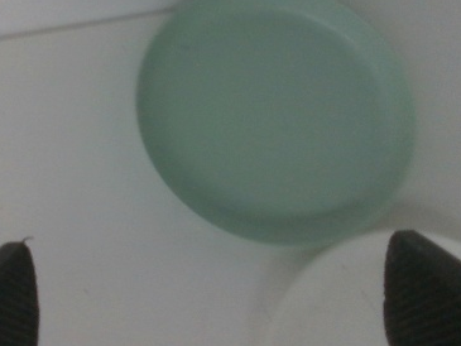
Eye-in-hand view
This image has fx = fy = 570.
To line the gripper up with the green bowl seen at [274, 109], it needs to move 5.6 cm to the right.
The fingertips would draw level with the green bowl seen at [274, 109] after a forward move of 29.7 cm.
